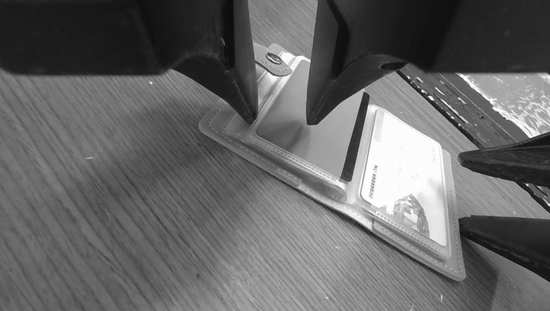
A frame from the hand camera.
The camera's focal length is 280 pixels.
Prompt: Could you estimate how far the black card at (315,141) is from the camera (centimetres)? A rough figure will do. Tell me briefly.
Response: It's about 15 cm away.

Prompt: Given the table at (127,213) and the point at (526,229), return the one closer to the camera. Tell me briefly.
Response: The table at (127,213) is closer.

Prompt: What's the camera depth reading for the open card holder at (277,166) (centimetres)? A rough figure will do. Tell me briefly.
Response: It's 14 cm away.

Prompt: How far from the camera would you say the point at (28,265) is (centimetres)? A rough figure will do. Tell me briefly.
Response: 8 cm or so.

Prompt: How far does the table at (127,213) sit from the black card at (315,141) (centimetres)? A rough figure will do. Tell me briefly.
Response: approx 9 cm

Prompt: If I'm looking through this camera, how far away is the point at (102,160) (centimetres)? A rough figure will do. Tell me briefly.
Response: About 11 cm.

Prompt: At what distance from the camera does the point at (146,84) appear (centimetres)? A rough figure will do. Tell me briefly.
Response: The camera is 14 cm from the point at (146,84).

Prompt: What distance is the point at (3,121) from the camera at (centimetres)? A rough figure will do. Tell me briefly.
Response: Its depth is about 10 cm.

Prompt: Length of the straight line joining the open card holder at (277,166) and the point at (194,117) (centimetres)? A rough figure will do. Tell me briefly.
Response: It comes to 5 cm.

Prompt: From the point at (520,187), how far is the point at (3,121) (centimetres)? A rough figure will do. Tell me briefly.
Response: About 35 cm, straight-line.

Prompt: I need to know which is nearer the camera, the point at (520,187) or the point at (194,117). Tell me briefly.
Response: The point at (194,117) is closer.

